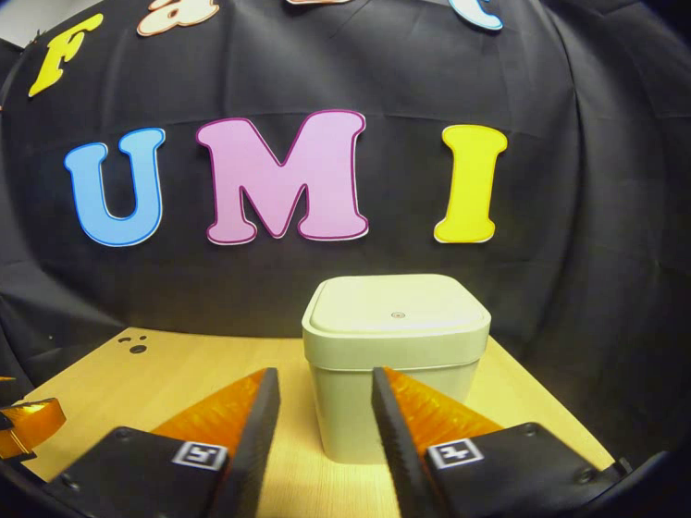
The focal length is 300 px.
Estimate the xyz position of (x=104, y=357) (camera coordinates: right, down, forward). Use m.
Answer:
(-0.675, 0.335, 0.600)

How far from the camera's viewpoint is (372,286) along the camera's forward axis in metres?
0.420

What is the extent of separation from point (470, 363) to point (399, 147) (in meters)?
0.491

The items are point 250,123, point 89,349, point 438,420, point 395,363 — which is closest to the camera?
point 438,420

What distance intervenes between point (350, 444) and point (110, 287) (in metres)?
0.787

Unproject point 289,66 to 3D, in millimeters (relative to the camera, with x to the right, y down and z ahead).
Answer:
(-107, -453, 490)

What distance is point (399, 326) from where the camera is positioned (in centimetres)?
28.3

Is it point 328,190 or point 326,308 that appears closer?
point 326,308

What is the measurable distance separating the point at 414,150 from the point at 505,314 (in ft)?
1.919

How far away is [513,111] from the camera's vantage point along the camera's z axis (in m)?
0.549

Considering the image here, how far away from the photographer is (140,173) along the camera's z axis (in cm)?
52.1

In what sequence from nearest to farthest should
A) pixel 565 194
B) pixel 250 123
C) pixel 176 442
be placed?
pixel 176 442 < pixel 250 123 < pixel 565 194

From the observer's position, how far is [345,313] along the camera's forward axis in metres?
0.323

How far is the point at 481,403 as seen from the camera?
46.5cm

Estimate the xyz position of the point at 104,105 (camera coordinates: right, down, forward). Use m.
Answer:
(-0.549, -0.398, 0.426)

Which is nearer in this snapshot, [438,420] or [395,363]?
[438,420]

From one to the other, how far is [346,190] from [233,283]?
14.48 inches

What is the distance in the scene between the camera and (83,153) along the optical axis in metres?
0.453

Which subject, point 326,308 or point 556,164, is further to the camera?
point 556,164

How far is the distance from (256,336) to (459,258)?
0.587m

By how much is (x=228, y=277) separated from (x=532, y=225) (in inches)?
30.96

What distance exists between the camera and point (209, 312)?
740 millimetres

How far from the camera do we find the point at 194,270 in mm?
661
